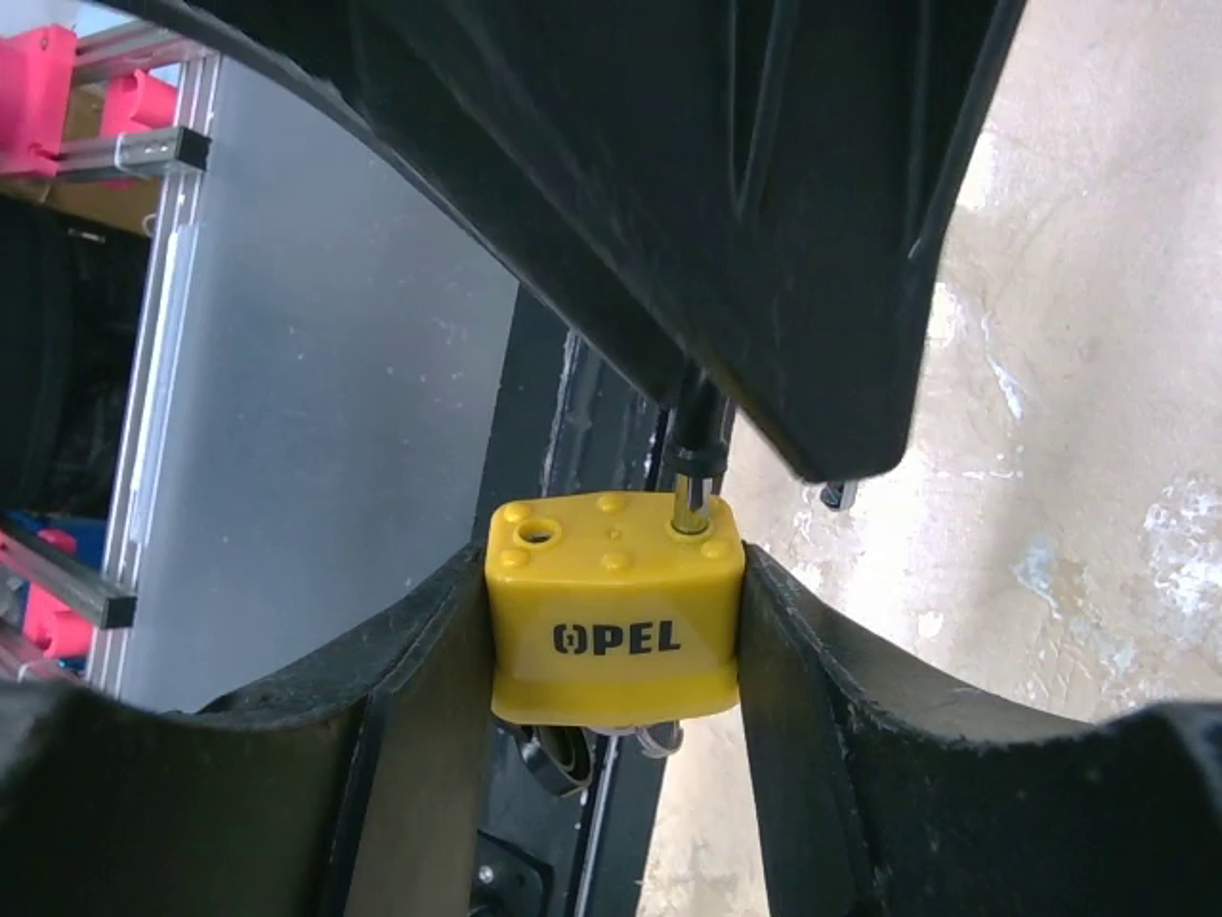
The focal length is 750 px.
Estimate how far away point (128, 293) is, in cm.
94.8
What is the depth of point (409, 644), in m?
0.09
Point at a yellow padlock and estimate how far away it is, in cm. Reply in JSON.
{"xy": [613, 606], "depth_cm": 12.4}
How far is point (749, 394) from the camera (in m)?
0.08
